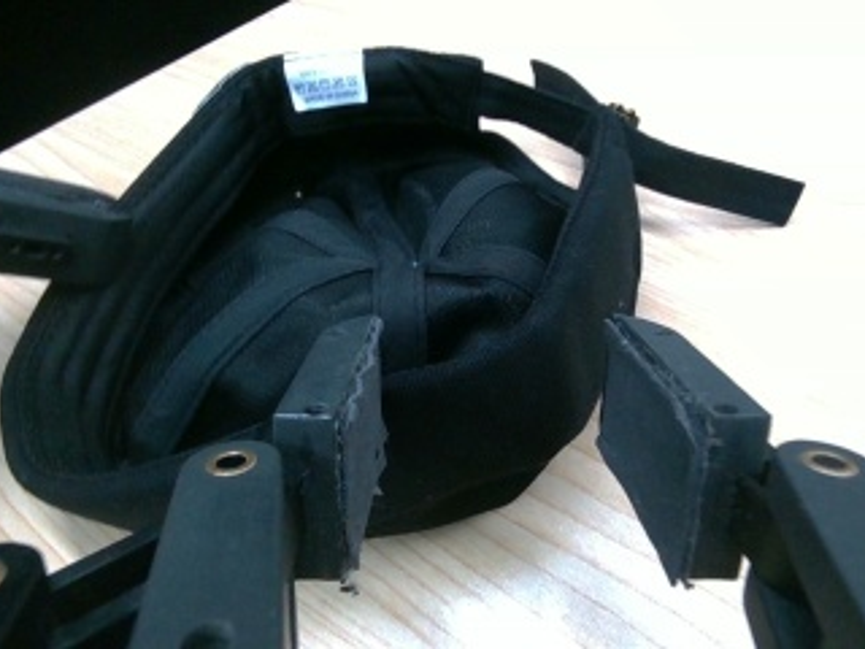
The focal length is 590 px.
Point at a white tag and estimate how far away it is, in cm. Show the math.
Position in the image: (325, 74)
Edge pixels: (288, 84), (363, 74)
Apparent span = sqrt((363 - 288)**2 + (84 - 74)**2) = 76 px
Physical span ~ 2.7 cm
Distance from the camera = focal length * physical span / apparent span = 590 * 2.7 / 76 = 21.0 cm
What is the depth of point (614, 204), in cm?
16.0
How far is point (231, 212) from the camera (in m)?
0.211
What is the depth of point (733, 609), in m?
0.133
